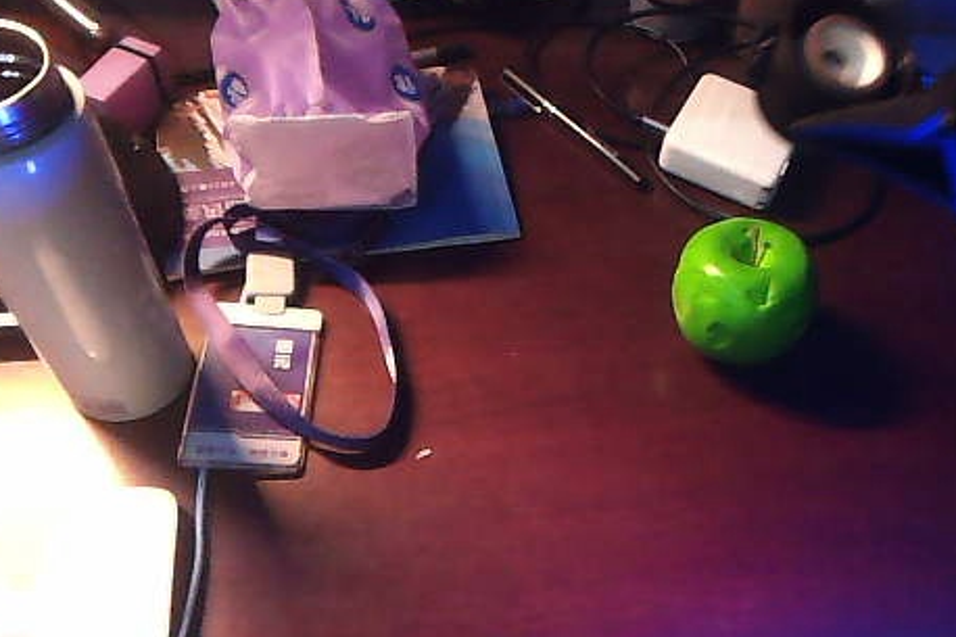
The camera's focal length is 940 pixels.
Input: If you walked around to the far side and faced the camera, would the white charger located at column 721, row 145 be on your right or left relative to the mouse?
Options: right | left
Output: left
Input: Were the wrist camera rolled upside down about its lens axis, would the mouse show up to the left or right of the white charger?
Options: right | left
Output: right
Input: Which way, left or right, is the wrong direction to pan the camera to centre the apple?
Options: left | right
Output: left
